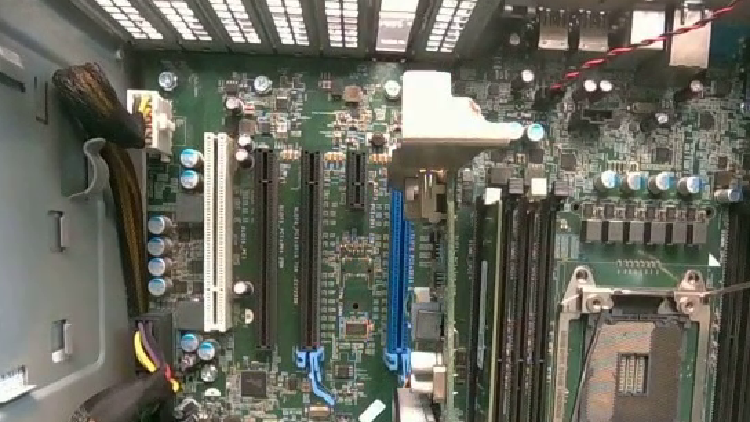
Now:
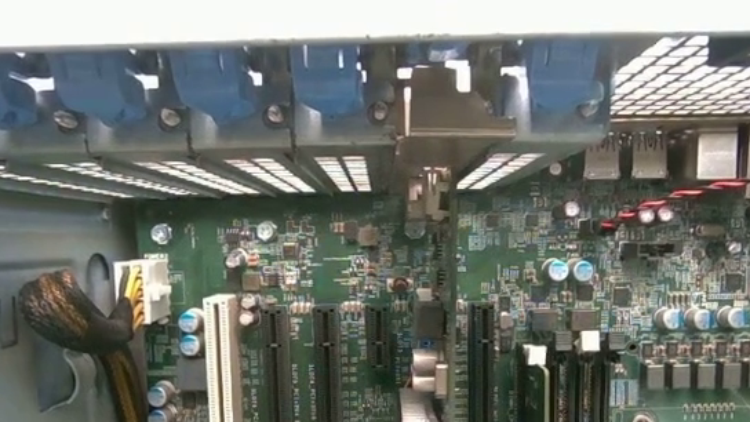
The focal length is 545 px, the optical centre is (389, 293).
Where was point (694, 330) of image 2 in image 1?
[628, 193]
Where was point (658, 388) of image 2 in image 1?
[595, 240]
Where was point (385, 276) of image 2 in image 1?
[365, 131]
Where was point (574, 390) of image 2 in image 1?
[524, 240]
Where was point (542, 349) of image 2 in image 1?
[497, 191]
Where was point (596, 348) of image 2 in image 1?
[543, 193]
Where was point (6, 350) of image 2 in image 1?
[39, 126]
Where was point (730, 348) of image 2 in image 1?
[657, 212]
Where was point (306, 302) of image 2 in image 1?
[295, 150]
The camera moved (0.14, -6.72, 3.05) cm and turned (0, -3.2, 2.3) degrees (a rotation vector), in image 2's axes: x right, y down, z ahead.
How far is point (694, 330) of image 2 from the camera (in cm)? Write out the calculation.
In image 1: (628, 193)
Lens distortion: small
Corrected for the turn = (628, 193) rotated by (0, 3.2, -2.3) degrees = (661, 180)
Shift in y = 180 - 330 = -150 px
Pixels from centre = 180 - 293 = -113 px
Depth = (focal length * move down - pixels from centre * move ahead) / shift = (545 * (-6.72) - (-113) * 3.05) / (-150) = (-3662.4 - (-344.65)) / (-150) = -3317.75 / (-150) = 22.1 cm
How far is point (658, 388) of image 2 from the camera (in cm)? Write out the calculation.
In image 1: (595, 240)
Lens distortion: small
Corrected for the turn = (595, 240) rotated by (0, 3.2, -2.3) degrees = (628, 230)
Shift in y = 230 - 388 = -158 px
Pixels from centre = 230 - 293 = -63 px
Depth = (focal length * move down - pixels from centre * move ahead) / shift = (545 * (-6.72) - (-63) * 3.05) / (-158) = (-3662.4 - (-192.15)) / (-158) = -3470.25 / (-158) = 22.0 cm
